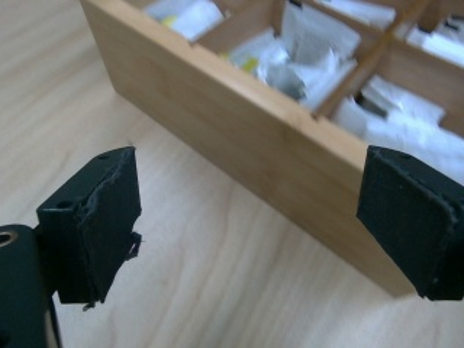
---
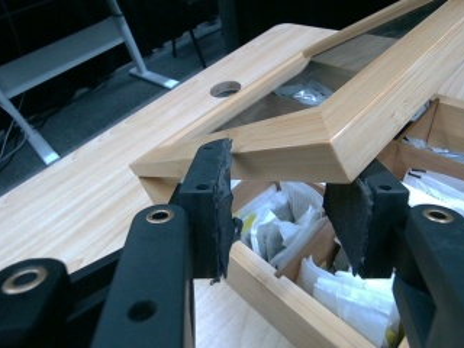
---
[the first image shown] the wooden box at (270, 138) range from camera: 145 mm
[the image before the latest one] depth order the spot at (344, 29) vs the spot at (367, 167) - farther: The spot at (344, 29)
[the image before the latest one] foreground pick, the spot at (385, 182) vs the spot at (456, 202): The spot at (456, 202)
